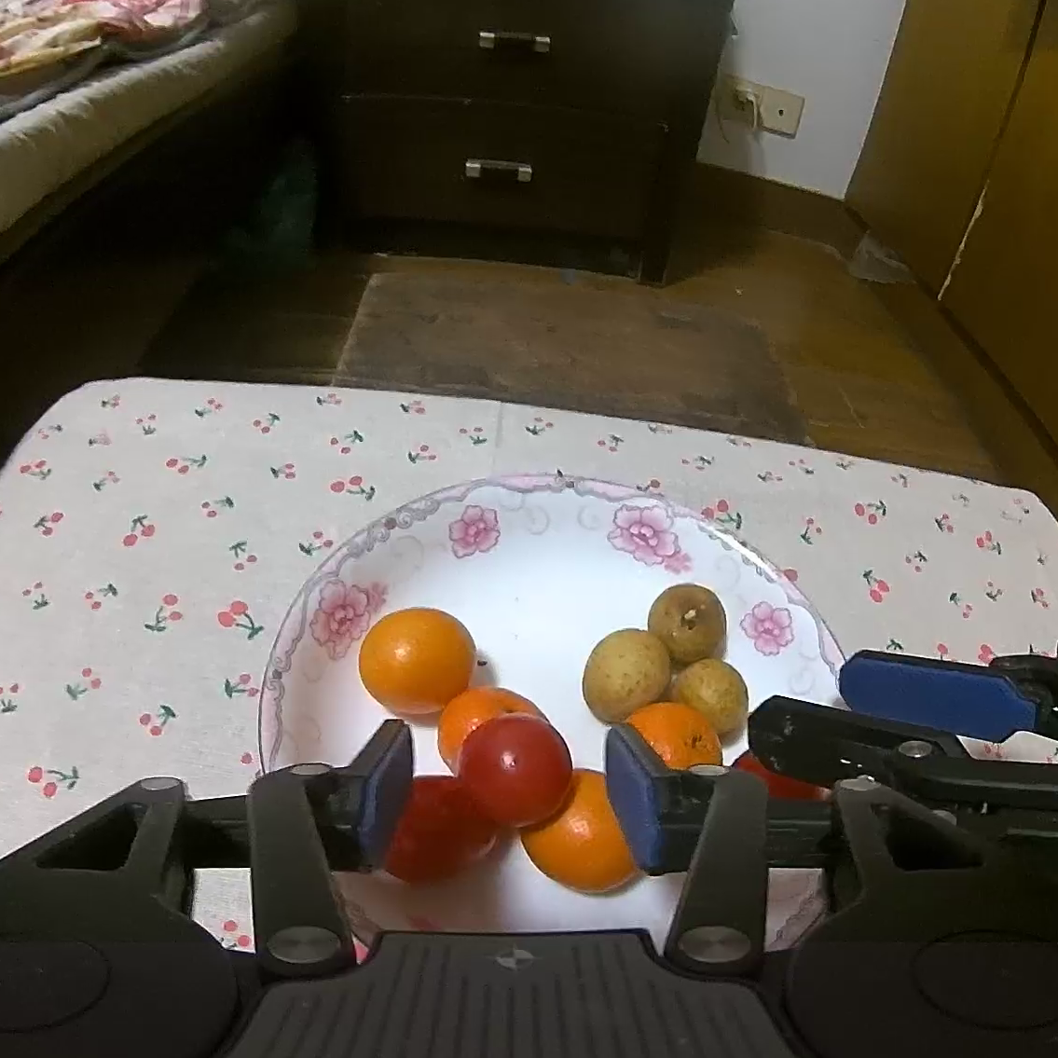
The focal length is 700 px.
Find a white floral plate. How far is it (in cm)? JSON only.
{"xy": [543, 567], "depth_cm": 25.6}
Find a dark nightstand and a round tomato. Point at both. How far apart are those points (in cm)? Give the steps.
Dark nightstand: at (507, 103), depth: about 78.5 cm
Round tomato: at (513, 760), depth: about 16.5 cm
Gap in the image plane: about 68.4 cm
Depth gap = 78.5 - 16.5 = 62.0 cm
Total distance = sqrt(gap in the image plane^2 + depth gap^2) = sqrt(68.4^2 + 62.0^2) = 92.3 cm
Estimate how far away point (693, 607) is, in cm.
22.6
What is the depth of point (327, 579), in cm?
21.5
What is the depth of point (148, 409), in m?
0.308
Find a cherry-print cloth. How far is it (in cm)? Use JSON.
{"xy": [88, 642], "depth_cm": 22.3}
